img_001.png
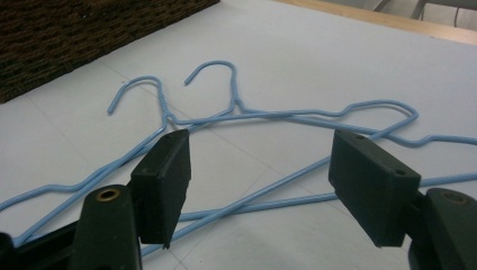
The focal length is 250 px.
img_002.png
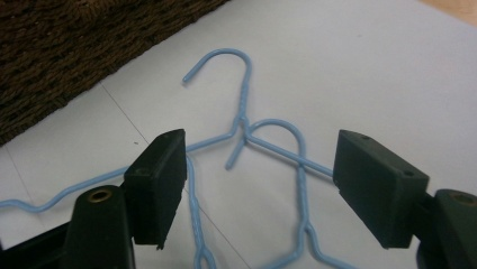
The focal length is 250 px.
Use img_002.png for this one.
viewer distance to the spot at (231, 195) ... 17.5 cm
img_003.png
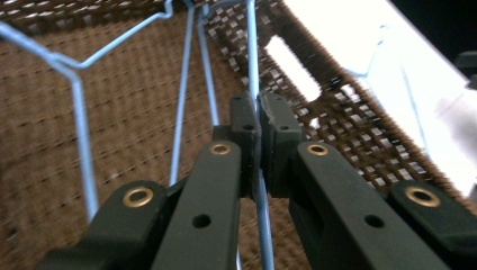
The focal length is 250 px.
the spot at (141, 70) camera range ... 26.4 cm
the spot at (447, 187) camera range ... 17.7 cm
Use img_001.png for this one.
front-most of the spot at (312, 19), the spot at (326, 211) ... the spot at (326, 211)
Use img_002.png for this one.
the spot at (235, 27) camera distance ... 25.1 cm
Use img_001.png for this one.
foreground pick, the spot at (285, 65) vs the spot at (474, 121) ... the spot at (474, 121)
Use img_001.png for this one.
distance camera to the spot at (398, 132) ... 21.3 cm
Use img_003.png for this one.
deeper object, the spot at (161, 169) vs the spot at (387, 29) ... the spot at (387, 29)
